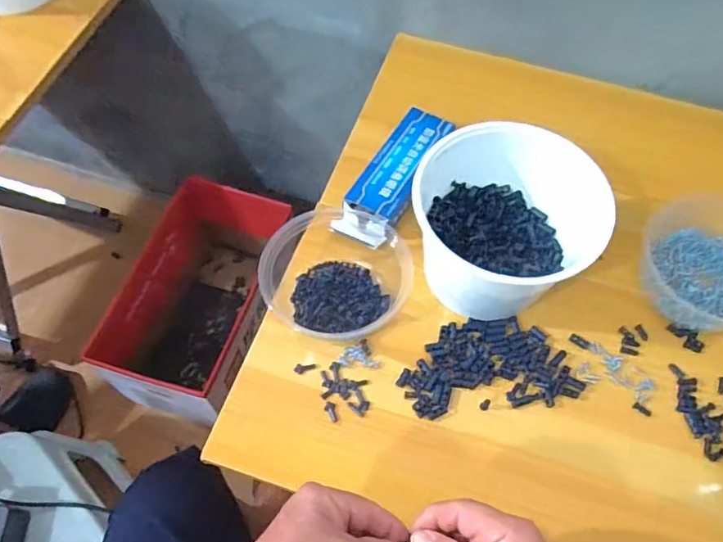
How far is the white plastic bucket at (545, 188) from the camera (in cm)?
50.1
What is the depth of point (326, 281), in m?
0.493
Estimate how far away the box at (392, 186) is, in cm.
58.0
